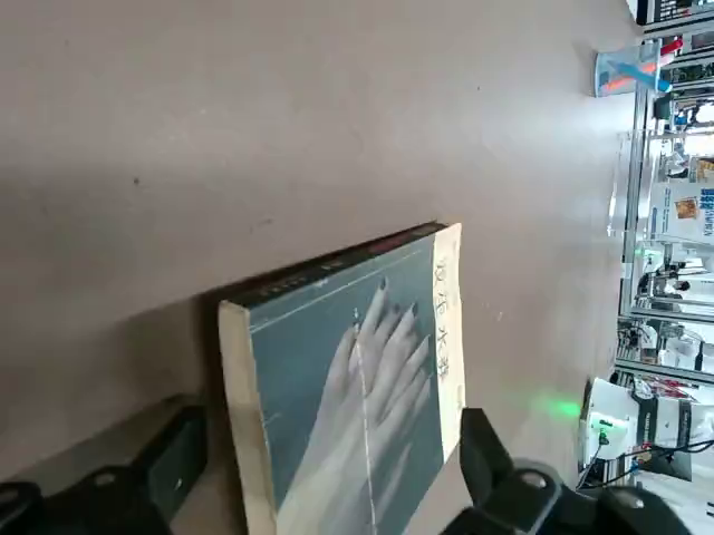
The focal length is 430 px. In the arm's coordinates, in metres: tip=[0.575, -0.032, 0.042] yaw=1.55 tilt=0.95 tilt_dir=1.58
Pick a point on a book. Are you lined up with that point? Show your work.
Book: pixel (343, 351)
Where the gripper would land if lowered vertically: (309, 405)
Offset right in the image: about 0.026 m
Offset up in the image: about 0.015 m
Image right, in the arm's axes = (cos(yaw), sin(yaw)) = (cos(1.55), sin(1.55)) = (0.021, 1.000)
Image up, in the arm's axes = (-sin(yaw), cos(yaw)) = (-1.000, 0.021)
Move = offset right * image right + offset up * image up = 0.026 * (0.021, 1.000) + 0.015 * (-1.000, 0.021) = (-0.014, 0.026) m
Goal = tip + move = (0.575, -0.032) + (-0.014, 0.026) = (0.561, -0.006) m
Length of the move = sqrt((-0.014)^2 + 0.026^2) = 0.030 m
Lined up (within 0.02 m)? 0.030 >= 0.02, so no
